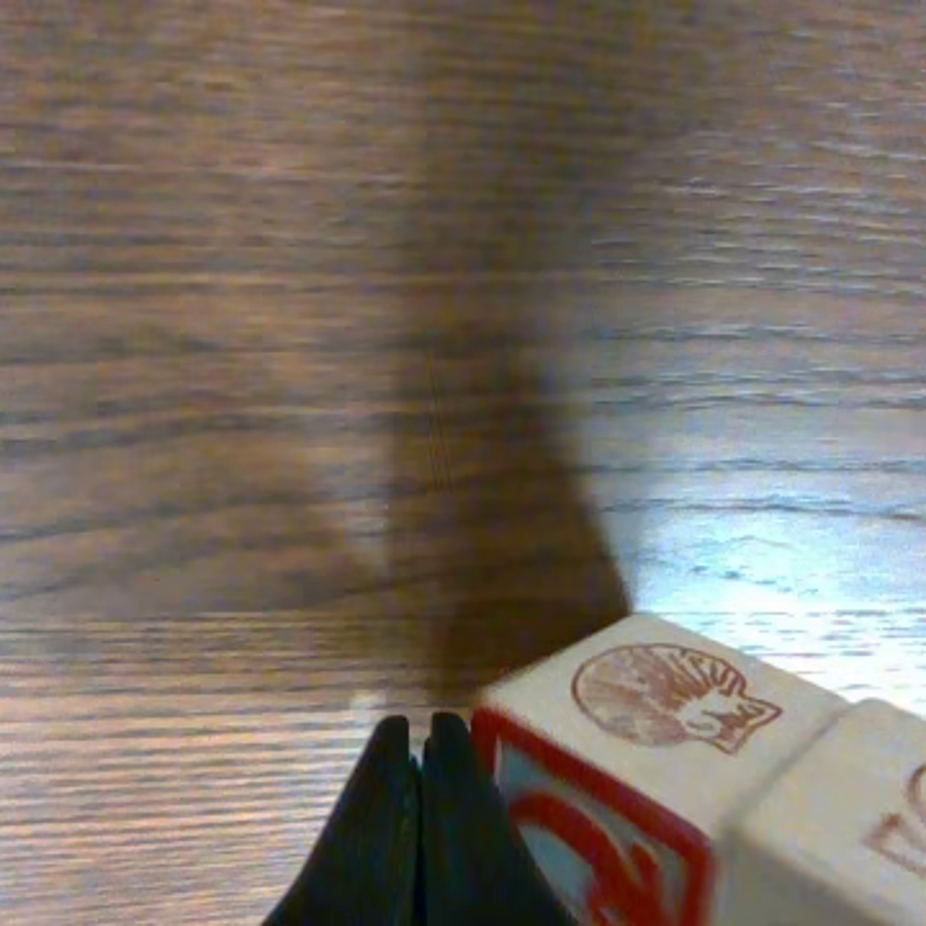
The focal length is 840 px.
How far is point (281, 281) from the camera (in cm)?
8.8
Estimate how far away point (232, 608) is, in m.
0.097
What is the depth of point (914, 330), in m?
0.109
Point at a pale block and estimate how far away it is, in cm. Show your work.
Pixel: (636, 734)
Edges: (513, 677), (725, 819)
Size in pixels = √((725 - 513)² + (819 - 677)²) = 255 px
True size ≈ 2.7 cm
Distance from the camera = focal length · true size / size in pixels = 840 · 2.7 / 255 = 8.9 cm
